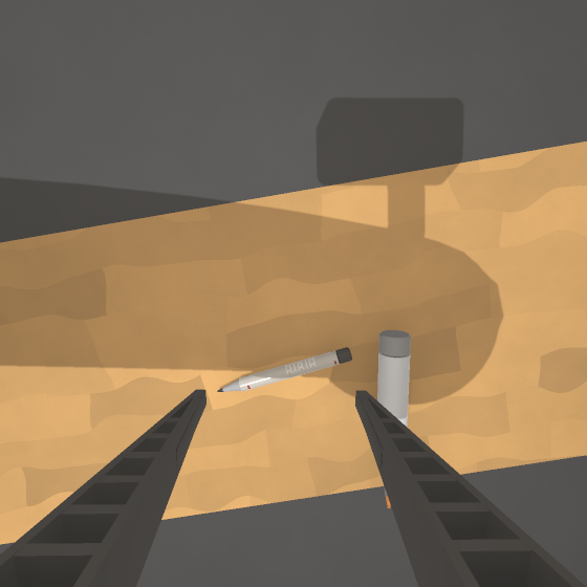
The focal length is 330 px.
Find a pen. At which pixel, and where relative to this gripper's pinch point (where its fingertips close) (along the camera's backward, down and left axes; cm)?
(289, 370), offset (-5.7, 0.1, -0.3)

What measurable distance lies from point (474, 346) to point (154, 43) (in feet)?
0.87

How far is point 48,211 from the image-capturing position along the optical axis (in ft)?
0.66

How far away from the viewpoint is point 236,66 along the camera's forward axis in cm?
18.8

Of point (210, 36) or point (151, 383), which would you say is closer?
point (210, 36)

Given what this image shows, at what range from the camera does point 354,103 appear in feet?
0.63

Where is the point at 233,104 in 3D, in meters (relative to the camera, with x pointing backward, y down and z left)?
(-0.191, -0.109, 0.035)

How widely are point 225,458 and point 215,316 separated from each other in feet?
0.33

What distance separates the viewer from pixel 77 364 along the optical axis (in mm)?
216

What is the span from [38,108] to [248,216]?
135 millimetres

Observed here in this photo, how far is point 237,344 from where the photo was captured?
0.21m

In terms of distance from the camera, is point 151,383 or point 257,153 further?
point 151,383

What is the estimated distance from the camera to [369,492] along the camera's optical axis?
0.23 meters

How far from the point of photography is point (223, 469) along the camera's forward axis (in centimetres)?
22.9

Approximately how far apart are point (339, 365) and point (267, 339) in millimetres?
50

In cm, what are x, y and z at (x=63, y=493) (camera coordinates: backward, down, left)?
(-23.1, 14.0, 16.1)

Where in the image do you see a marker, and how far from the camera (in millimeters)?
(394,374), 199 millimeters

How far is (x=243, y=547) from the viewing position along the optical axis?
240mm
